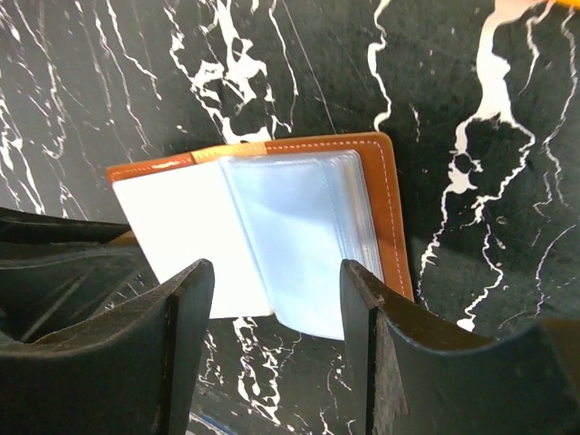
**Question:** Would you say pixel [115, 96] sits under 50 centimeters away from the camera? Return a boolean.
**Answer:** true

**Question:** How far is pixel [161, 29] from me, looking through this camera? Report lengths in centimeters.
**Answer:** It's 17.6 centimeters away.

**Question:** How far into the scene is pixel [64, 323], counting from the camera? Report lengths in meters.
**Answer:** Approximately 0.207 meters.

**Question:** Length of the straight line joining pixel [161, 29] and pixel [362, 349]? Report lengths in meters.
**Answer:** ~0.160 meters

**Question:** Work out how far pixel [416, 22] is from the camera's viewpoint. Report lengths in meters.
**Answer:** 0.123 meters.

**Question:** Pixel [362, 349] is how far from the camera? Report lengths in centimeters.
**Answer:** About 9.6 centimeters from the camera.

